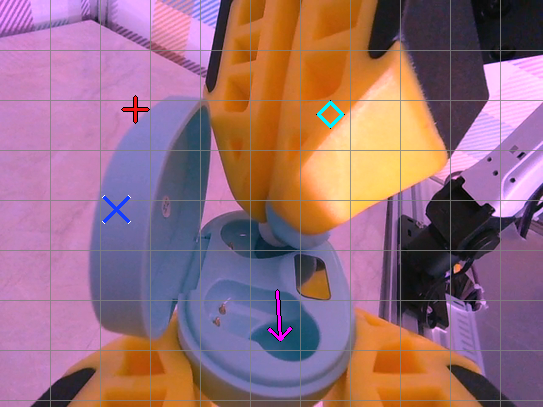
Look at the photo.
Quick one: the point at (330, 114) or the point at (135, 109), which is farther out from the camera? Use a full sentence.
When the point at (135, 109) and the point at (330, 114) are compared by camera distance, the farther is the point at (135, 109).
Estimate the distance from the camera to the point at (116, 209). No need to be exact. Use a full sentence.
The distance from the camera to the point at (116, 209) comes out to 5 centimetres.
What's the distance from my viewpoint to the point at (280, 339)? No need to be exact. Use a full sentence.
The camera is separated from the point at (280, 339) by 7 centimetres.
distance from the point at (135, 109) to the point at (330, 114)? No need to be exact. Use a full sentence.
The distance of the point at (135, 109) from the point at (330, 114) is about 54 centimetres.
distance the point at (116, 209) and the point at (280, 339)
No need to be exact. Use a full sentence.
The point at (280, 339) lies at a distance from the point at (116, 209) of about 5 centimetres.
